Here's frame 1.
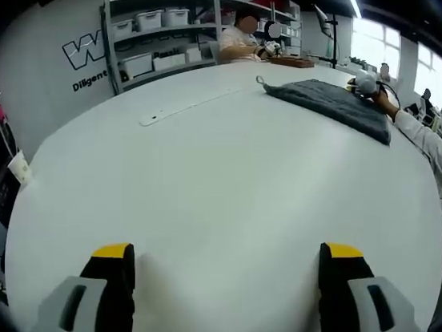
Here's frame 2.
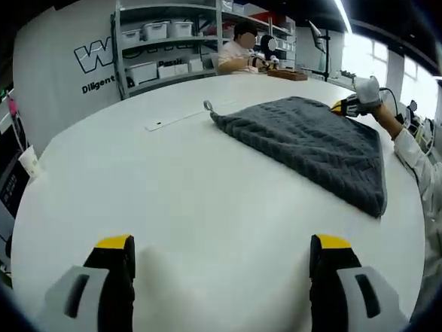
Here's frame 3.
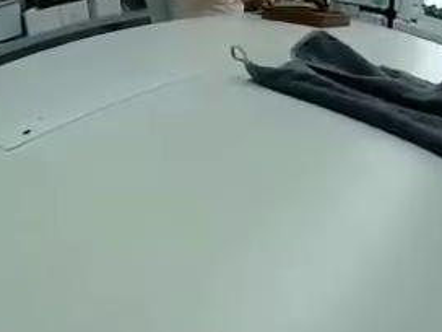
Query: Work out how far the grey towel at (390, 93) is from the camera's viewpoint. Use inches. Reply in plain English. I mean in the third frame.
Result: The estimated depth of the grey towel at (390, 93) from the camera is 16.3 inches.
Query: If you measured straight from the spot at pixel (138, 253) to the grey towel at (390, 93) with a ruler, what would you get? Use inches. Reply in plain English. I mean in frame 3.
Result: The estimated distance from the grey towel at (390, 93) to the spot at pixel (138, 253) is 15.2 inches.
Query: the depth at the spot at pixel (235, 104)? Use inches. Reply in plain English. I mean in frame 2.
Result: Measured from the camera, the spot at pixel (235, 104) is 17.0 inches away.
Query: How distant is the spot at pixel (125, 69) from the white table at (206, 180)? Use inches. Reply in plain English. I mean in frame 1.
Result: The distance of the white table at (206, 180) from the spot at pixel (125, 69) is about 87.0 inches.
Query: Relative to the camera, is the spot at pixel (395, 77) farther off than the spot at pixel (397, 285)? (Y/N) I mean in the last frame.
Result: Y.
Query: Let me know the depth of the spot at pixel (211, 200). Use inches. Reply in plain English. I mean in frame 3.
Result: From the lens, the spot at pixel (211, 200) is about 8.9 inches away.
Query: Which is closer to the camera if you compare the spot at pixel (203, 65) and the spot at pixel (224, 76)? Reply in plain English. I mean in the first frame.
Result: Comparing the spot at pixel (203, 65) and the spot at pixel (224, 76), the smaller distance from the camera belongs to the spot at pixel (224, 76).
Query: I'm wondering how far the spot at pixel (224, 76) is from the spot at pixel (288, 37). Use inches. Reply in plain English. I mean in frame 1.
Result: Measured point to point, the spot at pixel (288, 37) and the spot at pixel (224, 76) are 168.7 inches apart.
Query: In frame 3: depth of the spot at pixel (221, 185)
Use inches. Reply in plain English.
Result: Relative to the camera, the spot at pixel (221, 185) sits at a depth of 9.5 inches.
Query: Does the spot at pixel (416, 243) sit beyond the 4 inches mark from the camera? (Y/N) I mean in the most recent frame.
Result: Y.
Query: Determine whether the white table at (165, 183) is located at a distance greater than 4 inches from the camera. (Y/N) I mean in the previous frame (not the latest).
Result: Y.
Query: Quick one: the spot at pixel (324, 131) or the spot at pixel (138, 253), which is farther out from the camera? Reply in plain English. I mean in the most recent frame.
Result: Ranking the spot at pixel (138, 253) and the spot at pixel (324, 131) by depth, the farther comes out as the spot at pixel (324, 131).
